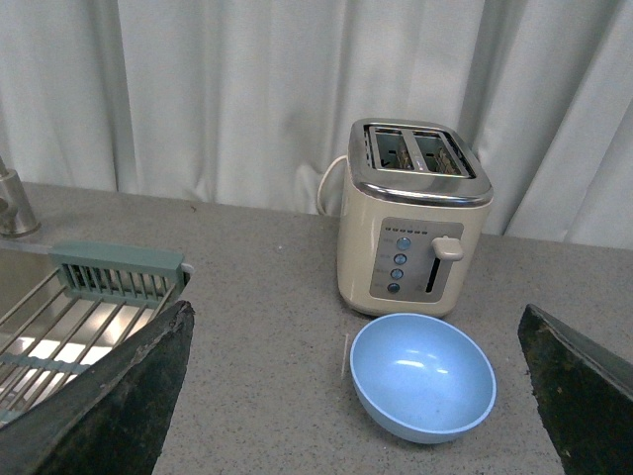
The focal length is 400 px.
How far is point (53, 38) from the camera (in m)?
0.567
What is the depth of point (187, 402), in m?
0.379
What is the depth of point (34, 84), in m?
0.612
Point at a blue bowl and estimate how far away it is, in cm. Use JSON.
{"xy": [422, 374], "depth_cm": 42.1}
